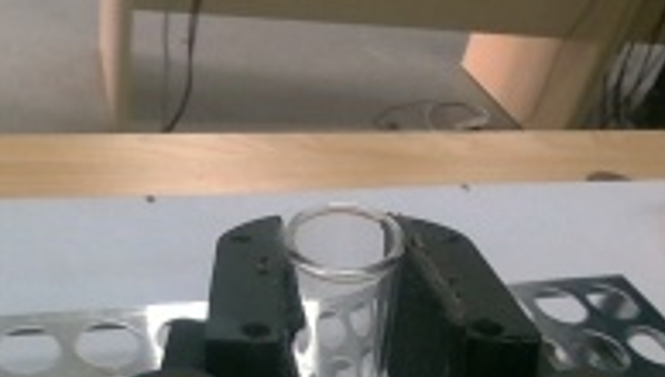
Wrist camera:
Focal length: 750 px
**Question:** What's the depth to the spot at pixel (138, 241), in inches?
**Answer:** about 14.6in

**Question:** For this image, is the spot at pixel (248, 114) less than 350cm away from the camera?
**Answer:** yes

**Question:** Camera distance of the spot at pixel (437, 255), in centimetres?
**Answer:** about 10.0cm

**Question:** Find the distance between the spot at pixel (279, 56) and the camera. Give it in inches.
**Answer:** about 89.1in

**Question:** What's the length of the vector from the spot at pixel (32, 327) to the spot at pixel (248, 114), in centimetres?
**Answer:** about 171.3cm

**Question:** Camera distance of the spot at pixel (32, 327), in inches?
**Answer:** about 8.4in

